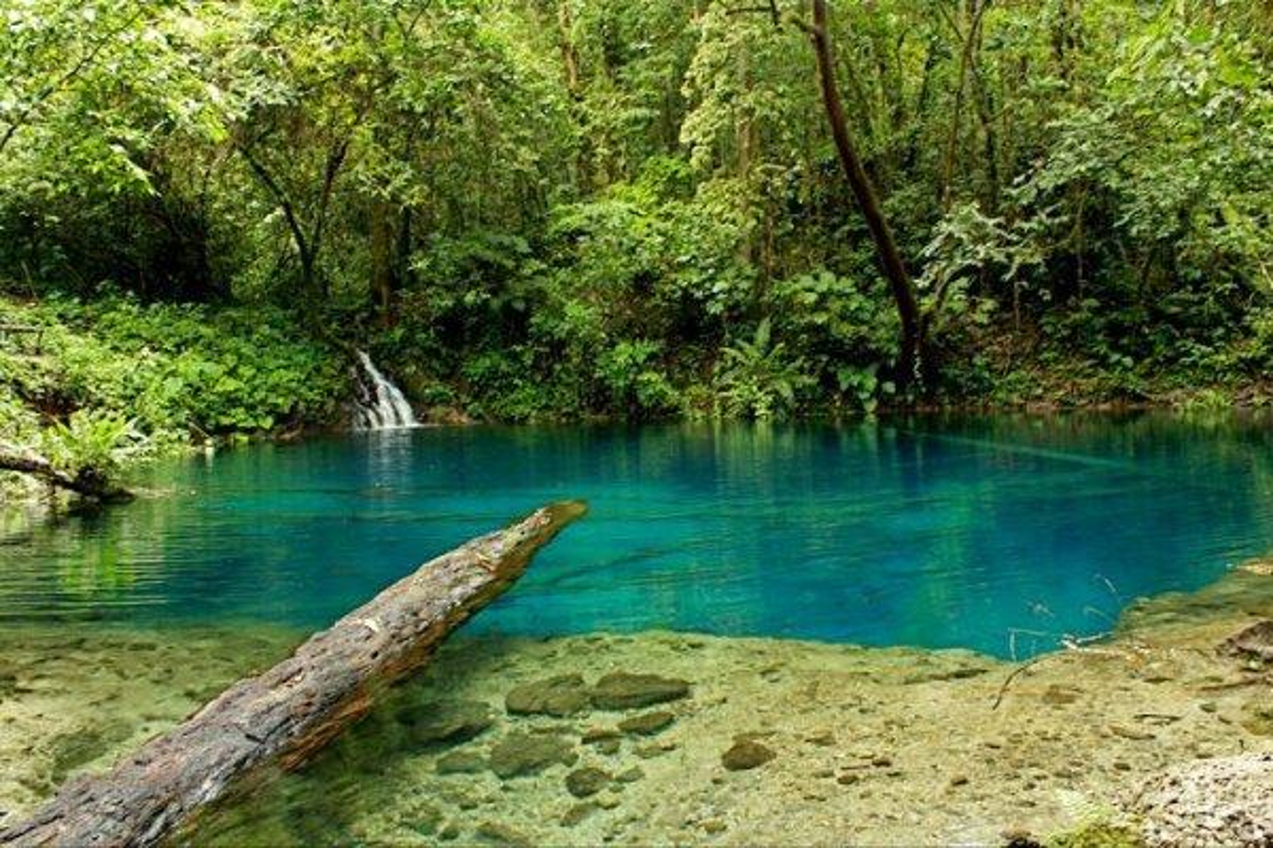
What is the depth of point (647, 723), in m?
4.082
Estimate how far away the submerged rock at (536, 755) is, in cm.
383.6
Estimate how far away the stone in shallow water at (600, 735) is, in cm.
398.7
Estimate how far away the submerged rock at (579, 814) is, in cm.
331.5
